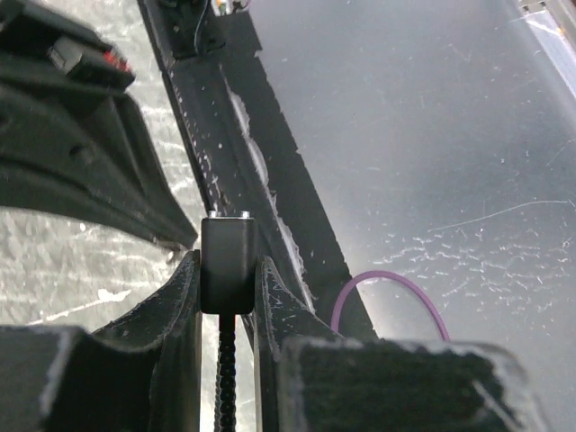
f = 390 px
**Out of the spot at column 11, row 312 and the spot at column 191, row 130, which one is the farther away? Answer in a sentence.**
Out of the spot at column 11, row 312 and the spot at column 191, row 130, the one further from the camera is the spot at column 191, row 130.

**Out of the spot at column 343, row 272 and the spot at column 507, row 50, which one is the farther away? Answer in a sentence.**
Out of the spot at column 343, row 272 and the spot at column 507, row 50, the one further from the camera is the spot at column 507, row 50.

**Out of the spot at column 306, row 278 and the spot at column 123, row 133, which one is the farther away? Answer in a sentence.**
Out of the spot at column 306, row 278 and the spot at column 123, row 133, the one further from the camera is the spot at column 306, row 278.

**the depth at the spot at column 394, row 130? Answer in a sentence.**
The spot at column 394, row 130 lies at roughly 496 mm from the camera.

